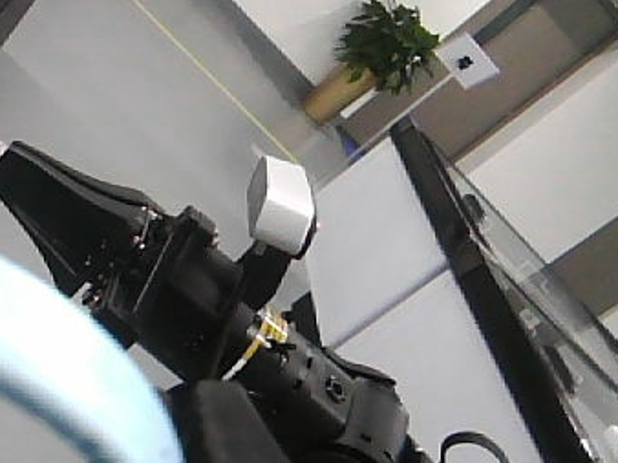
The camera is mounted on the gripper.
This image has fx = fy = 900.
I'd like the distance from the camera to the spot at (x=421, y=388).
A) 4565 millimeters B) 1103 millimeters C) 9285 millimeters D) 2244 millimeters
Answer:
D
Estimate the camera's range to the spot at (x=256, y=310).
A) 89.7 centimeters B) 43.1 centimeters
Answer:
B
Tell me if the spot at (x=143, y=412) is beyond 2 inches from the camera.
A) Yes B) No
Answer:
A
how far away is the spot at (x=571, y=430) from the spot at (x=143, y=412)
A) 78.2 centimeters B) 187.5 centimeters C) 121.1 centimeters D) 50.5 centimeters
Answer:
B
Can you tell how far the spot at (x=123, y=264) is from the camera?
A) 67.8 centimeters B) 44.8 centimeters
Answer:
B
